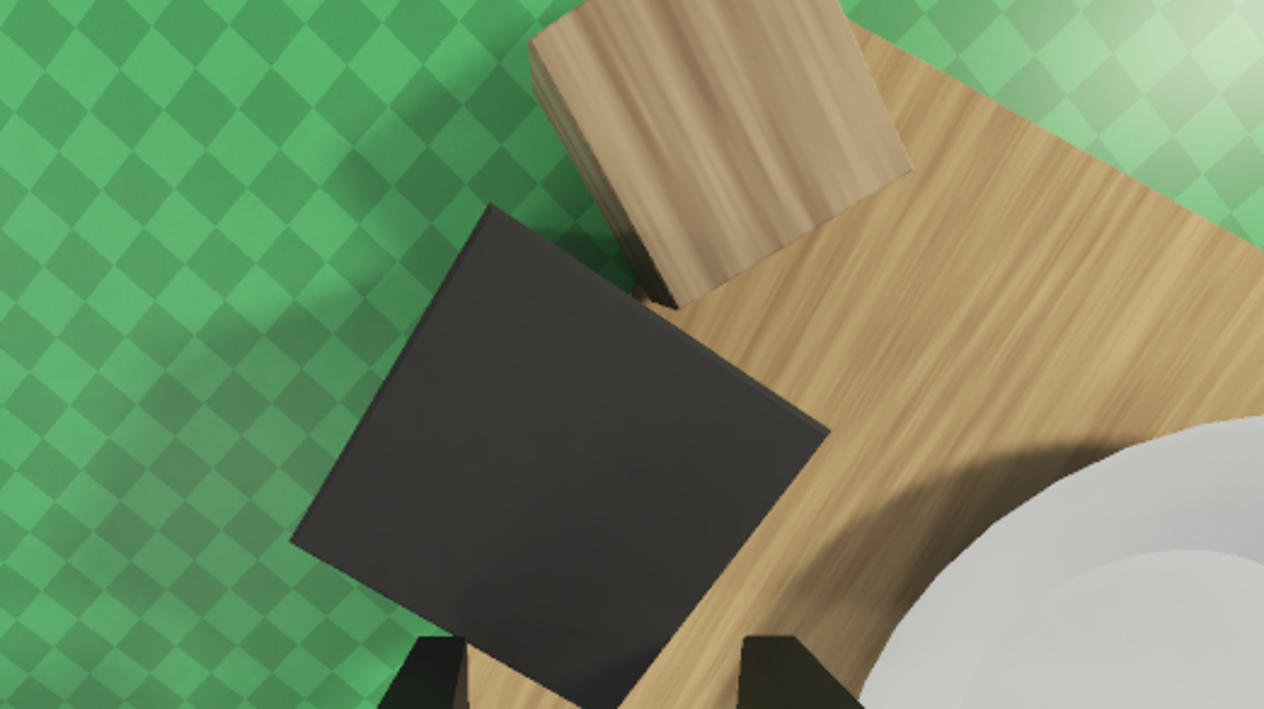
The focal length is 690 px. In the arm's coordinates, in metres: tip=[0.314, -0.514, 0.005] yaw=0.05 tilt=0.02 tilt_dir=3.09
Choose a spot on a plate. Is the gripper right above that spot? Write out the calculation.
Plate: at (1144, 707)
Going straight down, the gripper lands at: (601, 665)
Gap right in the image ≈ 0.133 m
Gap up in the image ≈ -0.043 m
Image right, in the arm's axes = (cos(yaw), sin(yaw)) = (cos(0.05), sin(0.05)) = (0.999, 0.050)
Image up, in the arm's axes = (-sin(yaw), cos(yaw)) = (-0.050, 0.999)
Move = gap right × image right + gap up × image up = 0.133 × (0.999, 0.050) + (-0.043) × (-0.050, 0.999) = (0.135, -0.036) m
Goal = tip + move = (0.314, -0.514) + (0.135, -0.036) = (0.449, -0.550) m
Distance to move = √(0.135² + (-0.036)²) = 0.140 m
Lined up (within 0.02 m)? 0.140 ≥ 0.02, so no
